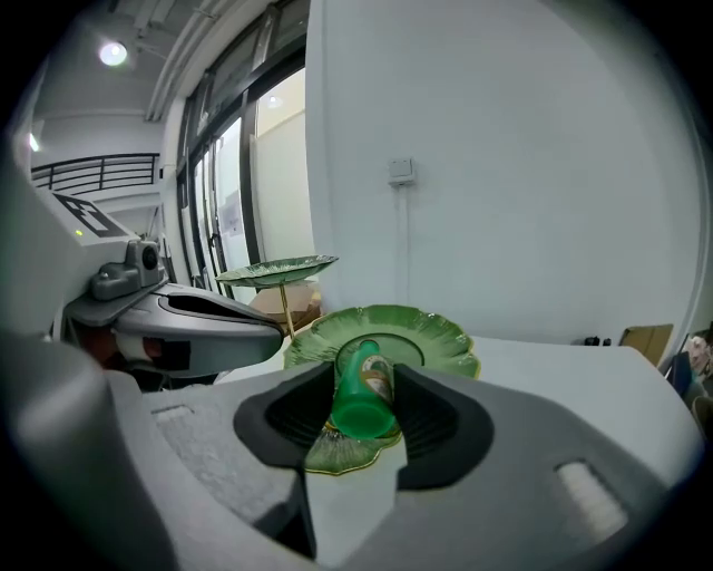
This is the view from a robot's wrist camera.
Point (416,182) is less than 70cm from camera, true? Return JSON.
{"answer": true}
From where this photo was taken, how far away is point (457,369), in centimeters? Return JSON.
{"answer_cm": 13.6}
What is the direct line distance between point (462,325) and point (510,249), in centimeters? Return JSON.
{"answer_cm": 29.8}
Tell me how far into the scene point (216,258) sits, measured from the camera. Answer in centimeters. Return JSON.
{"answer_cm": 162.5}
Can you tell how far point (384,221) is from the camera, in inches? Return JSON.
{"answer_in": 21.8}
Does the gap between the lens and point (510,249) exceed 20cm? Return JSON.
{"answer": true}
